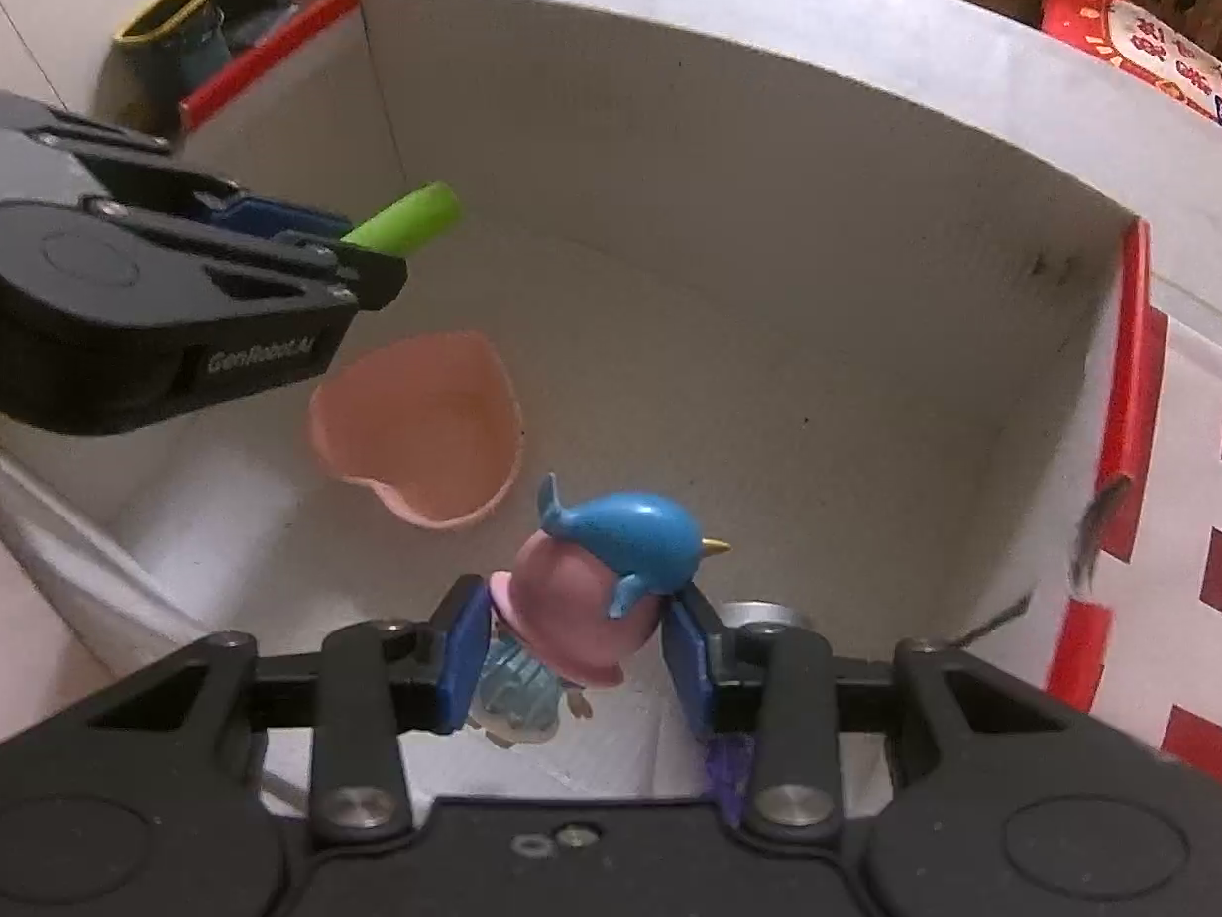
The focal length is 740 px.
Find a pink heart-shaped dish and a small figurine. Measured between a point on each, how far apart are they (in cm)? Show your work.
Pink heart-shaped dish: pixel (422, 425), depth ≈ 25.0 cm
Small figurine: pixel (595, 597), depth ≈ 12.8 cm
Gap across the image ≈ 6.4 cm
Depth gap = 25.0 - 12.8 = 12.2 cm
Total distance = √(gap across the image² + depth gap²) = √(6.4² + 12.2²) = 13.8 cm
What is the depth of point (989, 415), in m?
0.239
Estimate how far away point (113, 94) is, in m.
1.508
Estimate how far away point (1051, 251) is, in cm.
18.0
